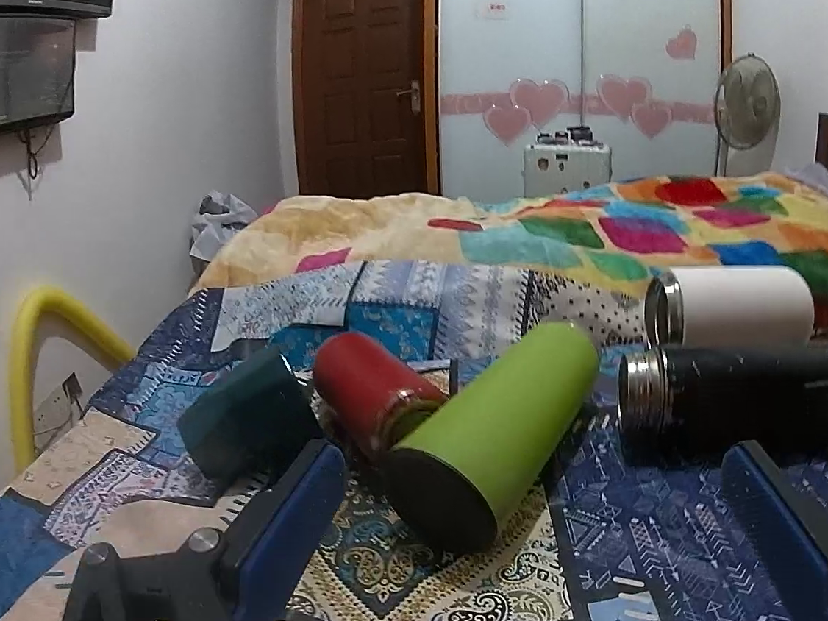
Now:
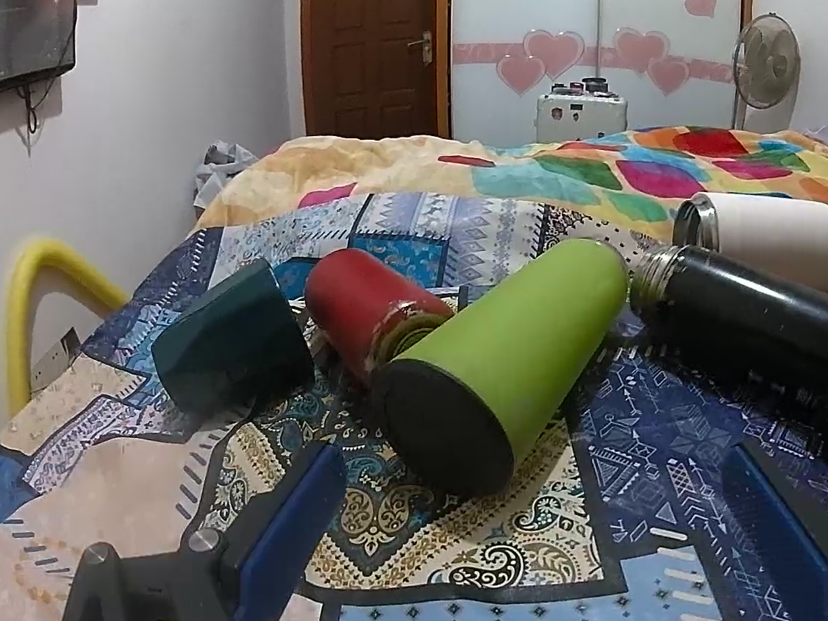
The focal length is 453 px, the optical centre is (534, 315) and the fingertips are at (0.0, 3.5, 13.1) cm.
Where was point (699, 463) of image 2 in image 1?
[659, 521]
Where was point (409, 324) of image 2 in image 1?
[408, 409]
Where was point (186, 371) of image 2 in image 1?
[211, 445]
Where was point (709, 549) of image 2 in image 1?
[662, 594]
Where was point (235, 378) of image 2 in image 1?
[255, 451]
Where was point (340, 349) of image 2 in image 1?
[347, 426]
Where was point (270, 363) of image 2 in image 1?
[286, 439]
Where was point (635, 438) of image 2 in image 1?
[604, 501]
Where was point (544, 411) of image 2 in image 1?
[525, 480]
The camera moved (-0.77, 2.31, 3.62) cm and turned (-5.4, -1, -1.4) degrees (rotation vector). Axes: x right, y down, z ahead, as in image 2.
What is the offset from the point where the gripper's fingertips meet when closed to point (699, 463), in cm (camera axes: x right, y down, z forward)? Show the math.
In image 1: (659, 521)
Lens distortion: significant, but it mostly cancels in the depth
Corrected for the turn = (659, 521) rotated by (5.4, 1, 1.4) degrees = (658, 475)
Disparity in x = 658 - 699 = -41 px
Pixels from centre = 658 - 534 = 124 px
Depth = (focal length · move right - pixels from centre · move ahead) / disparity = (453 · (-0.77) - 124 · 3.62) / (-41) = (-348.81 - 448.88) / (-41) = -797.69 / (-41) = 19.5 cm
Right of the camera ≈ 7.8 cm
Down from the camera ≈ 7.0 cm
Offset = (right, down, depth) - fingertips = (7.8, 7.0, 19.5) - (0.0, 3.5, 13.1) = (7.8, 3.5, 6.4) cm
Would the fingertips close on that exact spot? no
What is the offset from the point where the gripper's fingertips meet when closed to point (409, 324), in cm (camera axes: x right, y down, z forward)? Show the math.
In image 1: (408, 409)
Lens distortion: too large to triangulate
Depth ≈ 20.4 cm
Right of the camera = (x - centre x) · depth / focal length = (409 - 534) · 20.4 / 453 = -5.6 cm
Down from the camera = (y - centre y) · depth / focal length = (324 - 315) · 20.4 / 453 = 0.4 cm
Offset = (right, down, depth) - fingertips = (-5.6, 0.4, 20.4) - (0.0, 3.5, 13.1) = (-5.6, -3.1, 7.3) cm
Would the fingertips close on that exact spot? no
